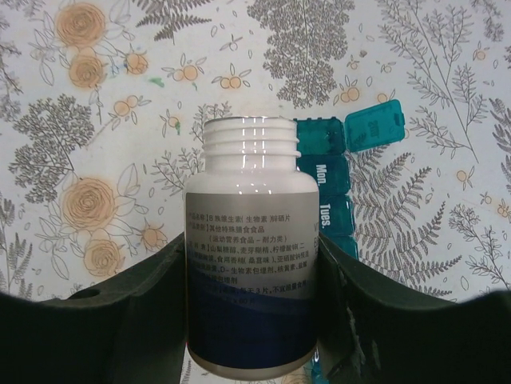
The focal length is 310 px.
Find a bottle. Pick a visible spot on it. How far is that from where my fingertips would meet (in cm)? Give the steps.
Where the fingertips would meet: pixel (252, 236), depth ~ 14.9 cm
Bottle: pixel (252, 206), depth ~ 9.6 cm
Forward = object depth - fingertip depth = 9.6 - 14.9 = -5.3 cm
Right of the fingertips ~ 0.0 cm
Down from the fingertips ~ -1.6 cm
Distance = sqrt(forward**2 + right**2 + down**2) = sqrt((-5.3)**2 + 0.0**2 + (-1.6)**2) = 5.5 cm
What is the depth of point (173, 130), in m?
0.24
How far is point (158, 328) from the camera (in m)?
0.09
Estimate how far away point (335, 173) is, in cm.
22.0
